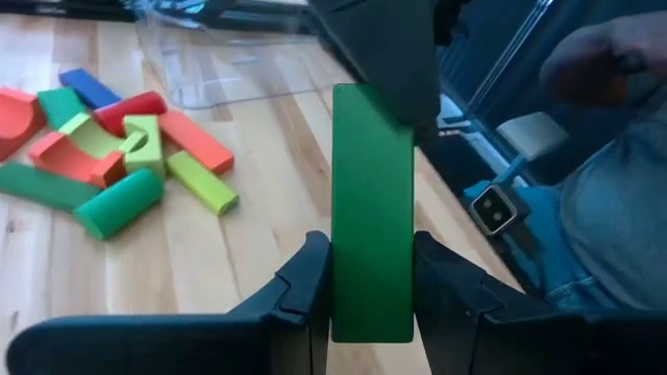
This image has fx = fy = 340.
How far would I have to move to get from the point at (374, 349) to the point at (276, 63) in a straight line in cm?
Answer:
41.0
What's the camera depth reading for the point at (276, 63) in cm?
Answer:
50.1
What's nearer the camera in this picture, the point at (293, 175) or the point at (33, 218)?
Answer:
point at (33, 218)
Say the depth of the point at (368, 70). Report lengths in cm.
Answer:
9.1
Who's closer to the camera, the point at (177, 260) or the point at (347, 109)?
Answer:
point at (347, 109)
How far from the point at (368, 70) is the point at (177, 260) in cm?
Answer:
24.3
